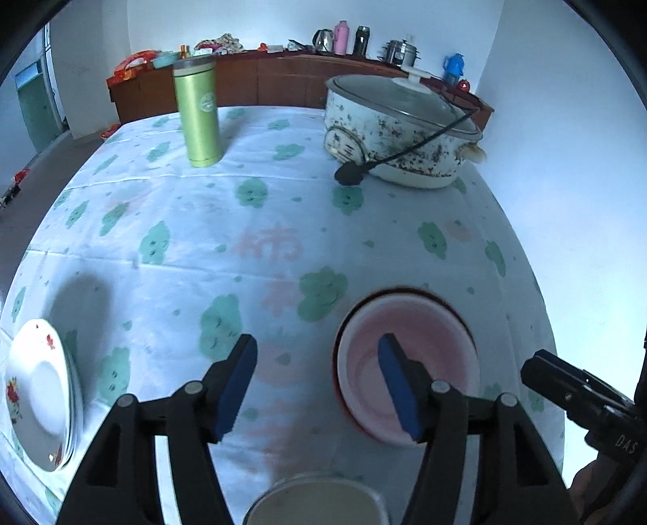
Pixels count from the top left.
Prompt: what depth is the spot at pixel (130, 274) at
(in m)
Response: 0.233 m

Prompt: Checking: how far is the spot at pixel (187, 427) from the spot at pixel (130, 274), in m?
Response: 0.259 m

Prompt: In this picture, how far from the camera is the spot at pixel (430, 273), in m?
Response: 0.278 m

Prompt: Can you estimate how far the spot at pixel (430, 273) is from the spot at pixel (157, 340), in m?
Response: 0.312 m

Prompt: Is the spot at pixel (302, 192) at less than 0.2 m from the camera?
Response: No

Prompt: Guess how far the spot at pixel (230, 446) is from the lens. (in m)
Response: 0.163 m

